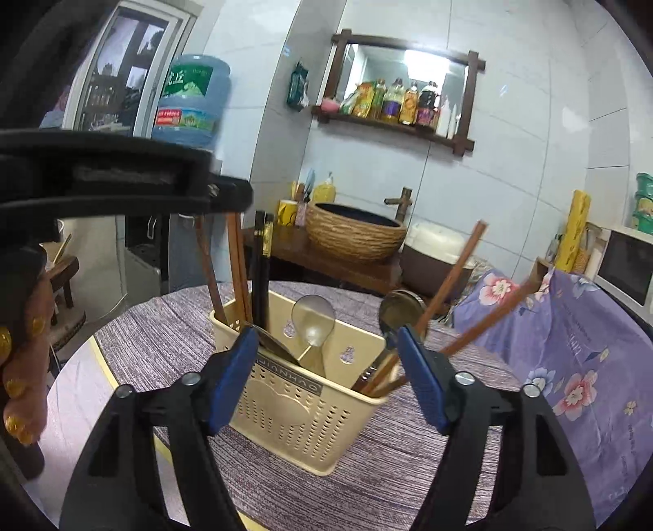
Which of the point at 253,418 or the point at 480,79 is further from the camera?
the point at 480,79

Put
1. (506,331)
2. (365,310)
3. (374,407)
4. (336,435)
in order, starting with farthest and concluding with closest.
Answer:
(506,331)
(365,310)
(336,435)
(374,407)

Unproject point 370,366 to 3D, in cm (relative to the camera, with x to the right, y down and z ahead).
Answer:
(3.4, 8.0, 18.2)

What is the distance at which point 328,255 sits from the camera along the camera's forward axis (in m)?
0.844

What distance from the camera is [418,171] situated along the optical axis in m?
1.031

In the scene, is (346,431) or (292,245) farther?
(292,245)

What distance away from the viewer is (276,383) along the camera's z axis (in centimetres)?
16.4

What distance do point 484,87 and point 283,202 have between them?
1.138 metres

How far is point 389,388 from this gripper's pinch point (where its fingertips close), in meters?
0.054

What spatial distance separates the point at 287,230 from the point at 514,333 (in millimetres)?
919

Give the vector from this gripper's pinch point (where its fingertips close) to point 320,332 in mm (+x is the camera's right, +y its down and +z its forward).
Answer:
(-7, 21, 76)

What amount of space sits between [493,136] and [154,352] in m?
1.363

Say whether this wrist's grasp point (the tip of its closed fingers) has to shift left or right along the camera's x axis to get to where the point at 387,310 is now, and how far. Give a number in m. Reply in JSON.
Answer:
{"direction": "right", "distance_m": 0.045}

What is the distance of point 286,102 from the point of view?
870mm

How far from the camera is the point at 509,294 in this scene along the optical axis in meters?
0.598

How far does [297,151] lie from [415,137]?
0.562 metres

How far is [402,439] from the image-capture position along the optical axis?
24.8 cm

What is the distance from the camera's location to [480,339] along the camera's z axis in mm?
598

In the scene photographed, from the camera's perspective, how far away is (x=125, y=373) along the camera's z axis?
0.746ft

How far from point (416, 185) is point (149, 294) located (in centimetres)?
125.3

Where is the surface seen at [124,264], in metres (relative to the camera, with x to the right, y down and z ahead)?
(-0.927, 0.002, 0.871)

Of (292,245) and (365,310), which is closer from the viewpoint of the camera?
(365,310)

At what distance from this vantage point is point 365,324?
49.0cm

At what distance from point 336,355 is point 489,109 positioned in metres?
1.250

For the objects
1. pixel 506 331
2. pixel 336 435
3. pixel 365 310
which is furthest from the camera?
pixel 506 331

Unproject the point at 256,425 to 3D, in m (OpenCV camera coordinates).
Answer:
(-0.071, 0.162, 0.206)

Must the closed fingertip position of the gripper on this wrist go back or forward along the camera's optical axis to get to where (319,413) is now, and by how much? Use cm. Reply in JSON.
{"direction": "forward", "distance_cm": 2.8}
